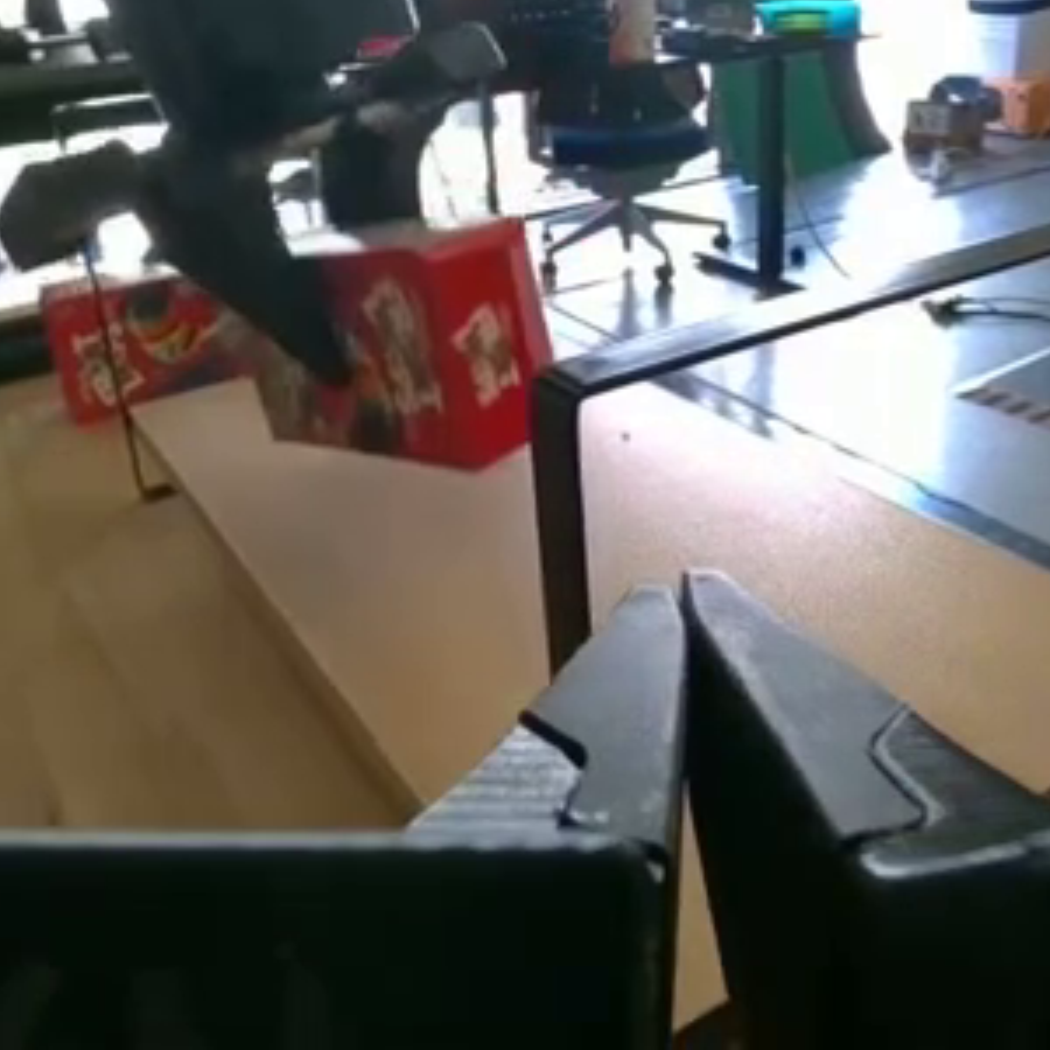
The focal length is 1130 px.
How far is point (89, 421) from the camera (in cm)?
62.9
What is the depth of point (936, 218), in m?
4.06
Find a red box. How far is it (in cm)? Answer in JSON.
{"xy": [432, 285], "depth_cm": 33.7}
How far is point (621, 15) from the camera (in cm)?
273.7
